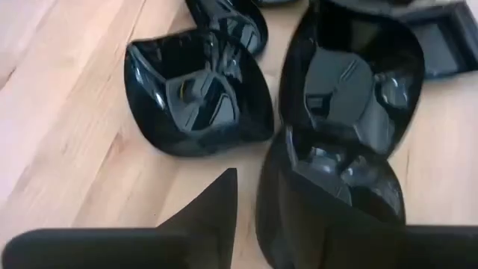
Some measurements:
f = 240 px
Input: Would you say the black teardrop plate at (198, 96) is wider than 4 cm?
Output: Yes
